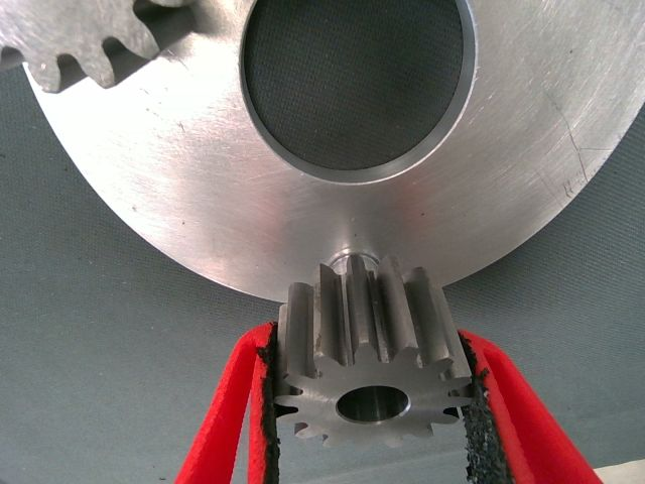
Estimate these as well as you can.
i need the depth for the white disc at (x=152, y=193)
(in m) 0.094 meters
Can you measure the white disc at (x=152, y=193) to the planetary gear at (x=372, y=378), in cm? 6.7 centimeters
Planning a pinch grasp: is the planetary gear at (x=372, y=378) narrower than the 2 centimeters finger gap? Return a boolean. False
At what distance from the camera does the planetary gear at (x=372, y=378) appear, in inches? 3.0 inches
